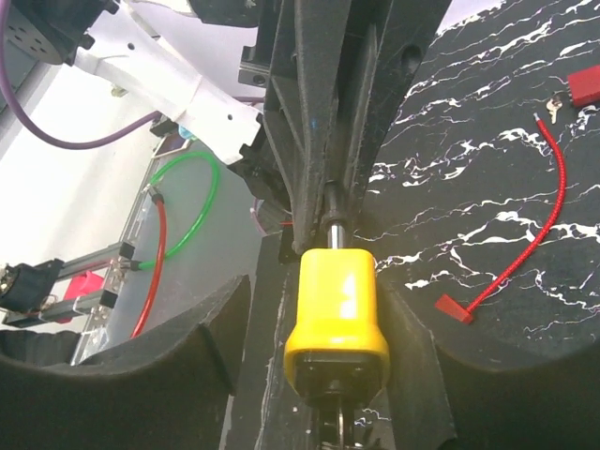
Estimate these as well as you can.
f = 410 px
Which of the two, the key located at x=337, y=427 or the spot at pixel x=37, y=23, is further from the camera? Answer: The spot at pixel x=37, y=23.
Please determine whether the spot at pixel x=156, y=174 is closer to the camera than the spot at pixel x=287, y=25. Answer: No.
Judge whether the spot at pixel x=358, y=165 lies more than 10cm away from the camera. Answer: Yes.
Find the distance between the key located at x=337, y=427 and the spot at pixel x=309, y=284. Answer: 4.0cm.
The spot at pixel x=139, y=158 nearer to the lens than the spot at pixel x=200, y=418? Answer: No.
